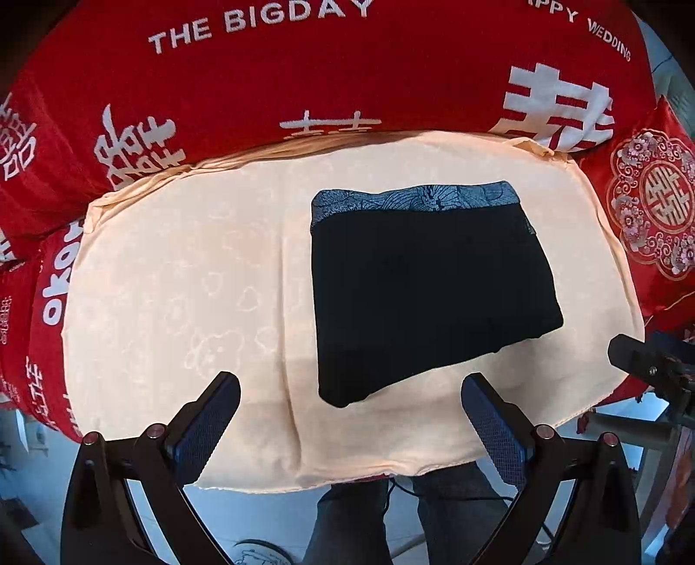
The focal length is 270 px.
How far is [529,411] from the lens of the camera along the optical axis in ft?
0.927

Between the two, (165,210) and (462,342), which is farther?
(165,210)

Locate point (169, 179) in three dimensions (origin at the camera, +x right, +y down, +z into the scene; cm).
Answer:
(-33.1, -21.3, 37.8)

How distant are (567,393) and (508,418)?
0.354 metres

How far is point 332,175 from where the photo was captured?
1.272 ft

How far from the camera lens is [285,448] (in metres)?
0.290

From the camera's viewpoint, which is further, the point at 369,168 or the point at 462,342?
the point at 369,168

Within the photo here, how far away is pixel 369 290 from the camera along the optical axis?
0.801 feet

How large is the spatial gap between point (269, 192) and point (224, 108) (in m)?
0.156

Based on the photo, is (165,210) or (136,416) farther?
(165,210)

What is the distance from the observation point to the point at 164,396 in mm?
280

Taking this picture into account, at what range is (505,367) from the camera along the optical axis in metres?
0.291

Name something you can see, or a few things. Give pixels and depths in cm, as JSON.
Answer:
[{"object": "peach cloth", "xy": [182, 278], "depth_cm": 32.8}, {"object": "red wedding fabric", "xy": [329, 73], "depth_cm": 26.9}, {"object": "red wedding-print fabric", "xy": [303, 77], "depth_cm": 27.0}]

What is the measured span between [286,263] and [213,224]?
13.6 cm

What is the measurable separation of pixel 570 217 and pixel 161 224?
718mm

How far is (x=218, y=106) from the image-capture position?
27.8 cm

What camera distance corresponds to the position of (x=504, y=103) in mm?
302

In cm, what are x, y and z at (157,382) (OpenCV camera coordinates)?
(-26.1, 11.9, 28.4)
